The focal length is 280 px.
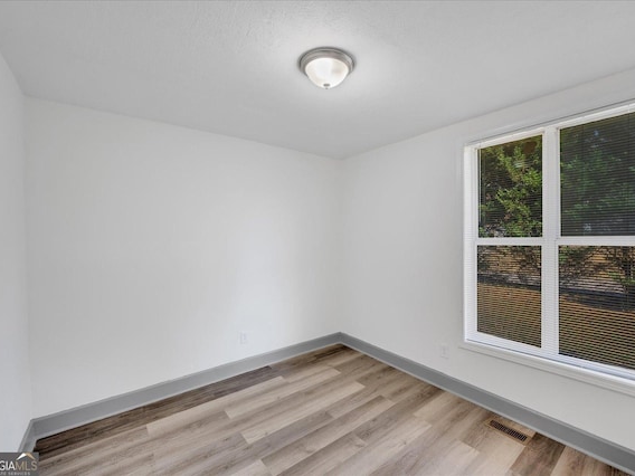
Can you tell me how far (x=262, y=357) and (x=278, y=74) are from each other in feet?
9.16

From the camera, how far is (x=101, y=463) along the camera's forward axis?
1893 mm

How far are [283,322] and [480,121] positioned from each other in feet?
9.59

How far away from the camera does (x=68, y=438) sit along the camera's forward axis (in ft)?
6.97

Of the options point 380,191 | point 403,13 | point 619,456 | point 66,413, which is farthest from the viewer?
point 380,191

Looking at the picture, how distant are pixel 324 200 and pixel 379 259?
1.10 meters

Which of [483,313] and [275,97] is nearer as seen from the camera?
[275,97]

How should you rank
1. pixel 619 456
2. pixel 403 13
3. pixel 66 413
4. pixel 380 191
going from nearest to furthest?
pixel 403 13, pixel 619 456, pixel 66 413, pixel 380 191

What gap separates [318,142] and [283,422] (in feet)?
9.03

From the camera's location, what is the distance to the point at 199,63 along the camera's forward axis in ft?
5.64

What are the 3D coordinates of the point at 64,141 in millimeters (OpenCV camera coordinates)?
(-1938, -743, 2234)

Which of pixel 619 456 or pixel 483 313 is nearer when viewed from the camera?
pixel 619 456

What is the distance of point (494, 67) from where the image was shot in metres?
1.73

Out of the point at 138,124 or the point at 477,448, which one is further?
the point at 138,124

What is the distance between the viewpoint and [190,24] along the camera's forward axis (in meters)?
1.41

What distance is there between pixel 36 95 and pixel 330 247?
308 cm

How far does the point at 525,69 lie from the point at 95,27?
2.43 meters

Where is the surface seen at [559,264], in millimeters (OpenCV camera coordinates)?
(1830, 198, 2085)

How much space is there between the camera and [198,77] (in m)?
1.88

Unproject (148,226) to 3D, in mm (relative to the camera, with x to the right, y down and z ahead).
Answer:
(-1507, -105, 2577)

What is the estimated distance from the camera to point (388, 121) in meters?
2.58

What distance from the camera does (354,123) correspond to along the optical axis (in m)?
2.64

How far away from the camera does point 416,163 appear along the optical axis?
9.72 ft
